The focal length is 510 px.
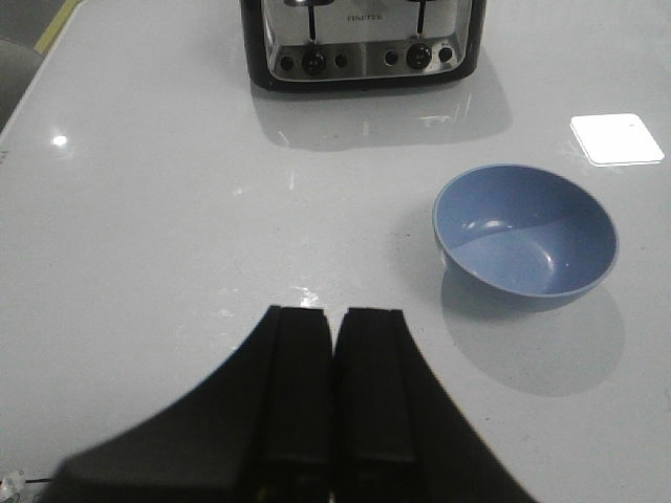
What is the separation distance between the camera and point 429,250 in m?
0.45

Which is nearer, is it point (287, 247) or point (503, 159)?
point (287, 247)

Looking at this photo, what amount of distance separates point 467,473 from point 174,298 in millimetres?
384

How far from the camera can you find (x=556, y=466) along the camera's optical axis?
1.083ft

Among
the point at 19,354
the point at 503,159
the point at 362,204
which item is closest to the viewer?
the point at 19,354

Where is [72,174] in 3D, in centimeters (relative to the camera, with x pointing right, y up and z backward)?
(-26.8, 5.5, -52.6)

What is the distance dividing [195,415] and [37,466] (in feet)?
1.12

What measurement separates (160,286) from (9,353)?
118mm

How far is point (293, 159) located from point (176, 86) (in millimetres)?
204

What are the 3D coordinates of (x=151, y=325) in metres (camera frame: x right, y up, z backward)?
(-0.145, -0.076, -0.406)

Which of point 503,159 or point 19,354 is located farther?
point 503,159

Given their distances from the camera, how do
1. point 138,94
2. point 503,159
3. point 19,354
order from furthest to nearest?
point 138,94 → point 503,159 → point 19,354

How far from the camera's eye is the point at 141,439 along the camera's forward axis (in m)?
0.07

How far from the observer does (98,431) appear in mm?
353

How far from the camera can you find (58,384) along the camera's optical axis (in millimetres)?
376

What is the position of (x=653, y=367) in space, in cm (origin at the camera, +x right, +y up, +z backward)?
(22.7, -10.0, -37.1)

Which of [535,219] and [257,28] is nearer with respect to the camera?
[535,219]

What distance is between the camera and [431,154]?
20.90 inches

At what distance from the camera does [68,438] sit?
1.149ft

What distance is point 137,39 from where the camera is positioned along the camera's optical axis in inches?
27.79

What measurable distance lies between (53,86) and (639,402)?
687mm

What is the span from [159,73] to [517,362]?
20.87 inches

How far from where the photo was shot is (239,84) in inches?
24.67
